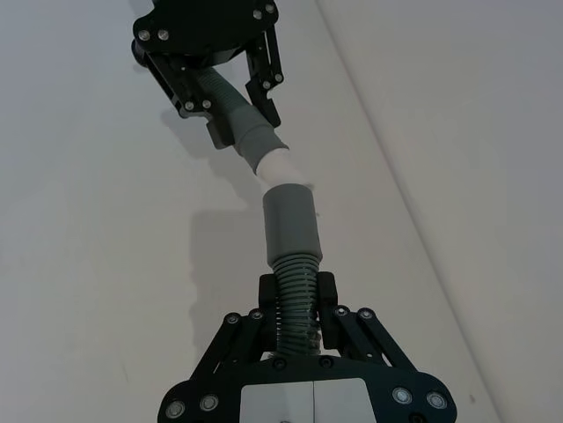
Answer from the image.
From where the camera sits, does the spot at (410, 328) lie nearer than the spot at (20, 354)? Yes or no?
No.
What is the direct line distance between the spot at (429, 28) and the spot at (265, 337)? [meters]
0.415
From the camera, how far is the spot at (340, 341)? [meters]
0.145
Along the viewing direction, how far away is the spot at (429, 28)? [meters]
0.404
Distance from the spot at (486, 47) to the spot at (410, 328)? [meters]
0.309
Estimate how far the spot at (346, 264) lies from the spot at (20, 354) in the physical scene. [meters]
0.266
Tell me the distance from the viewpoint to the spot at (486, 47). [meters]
0.365
